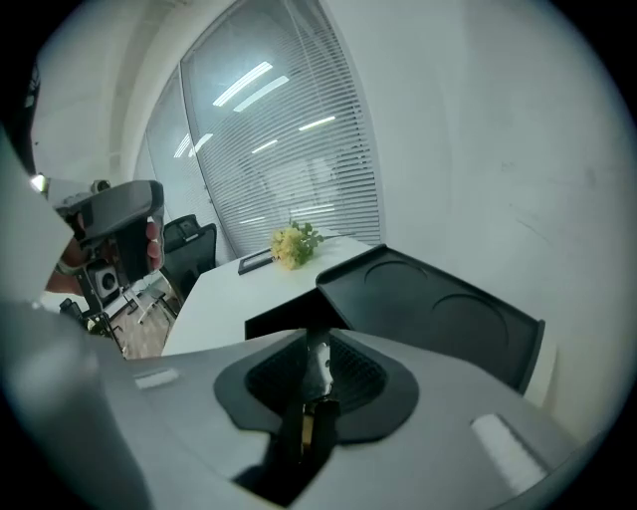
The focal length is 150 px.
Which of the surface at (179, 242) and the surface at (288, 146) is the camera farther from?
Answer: Farther: the surface at (179, 242)
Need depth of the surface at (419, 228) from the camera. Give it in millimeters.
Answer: 590 mm from the camera.
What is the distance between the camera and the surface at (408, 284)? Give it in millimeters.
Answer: 178 mm or so.
